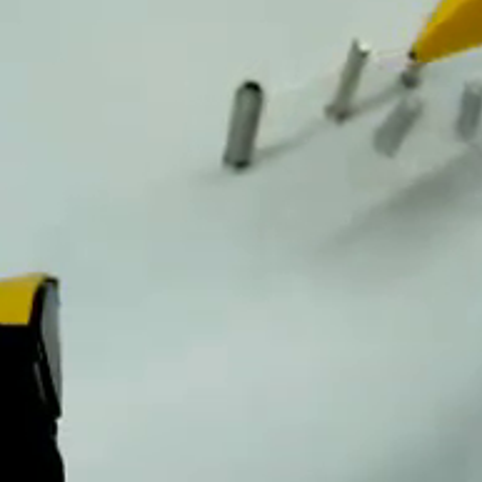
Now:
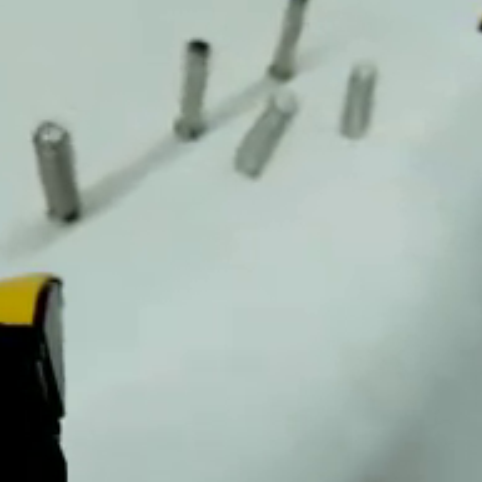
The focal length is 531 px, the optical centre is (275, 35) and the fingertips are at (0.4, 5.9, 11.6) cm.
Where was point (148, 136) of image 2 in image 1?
[305, 113]
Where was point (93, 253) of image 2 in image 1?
[231, 213]
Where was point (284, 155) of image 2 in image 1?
[410, 146]
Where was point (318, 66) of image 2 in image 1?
[439, 79]
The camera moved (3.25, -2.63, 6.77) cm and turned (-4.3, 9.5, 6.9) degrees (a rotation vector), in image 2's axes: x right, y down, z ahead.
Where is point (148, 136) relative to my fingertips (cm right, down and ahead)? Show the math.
Same point in image 1: (305, 113)
Lens distortion: small
With the camera's turn undone = (305, 113) rotated by (4.3, -9.5, -6.9) degrees = (224, 74)
Disparity in x = 224 - 148 = 76 px
Pixels from centre = 224 - 275 = -51 px
Depth = (focal length × move right - pixels from centre × move ahead) / disparity = (531 × 3.25 - (-51) × 6.77) / 76 = (1725.75 - (-345.27)) / 76 = 2071.02 / 76 = 27.3 cm
Right of the camera ≈ -6.8 cm
Down from the camera ≈ 5.4 cm
From the fingertips = (right, down, depth) - fingertips = (-6.8, 5.4, 27.3) - (0.4, 5.9, 11.6) = (-7.2, -0.5, 15.7) cm
Between the fingers? no
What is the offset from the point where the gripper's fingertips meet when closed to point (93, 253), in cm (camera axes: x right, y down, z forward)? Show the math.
Same point in image 1: (231, 213)
Lens distortion: too large to triangulate
Depth by eye ≈ 20.7 cm
Right of the camera ≈ -7.9 cm
Down from the camera ≈ 9.5 cm
From the fingertips = (right, down, depth) - fingertips = (-7.9, 9.5, 20.7) - (0.4, 5.9, 11.6) = (-8.3, 3.6, 9.1) cm
Between the fingers? no
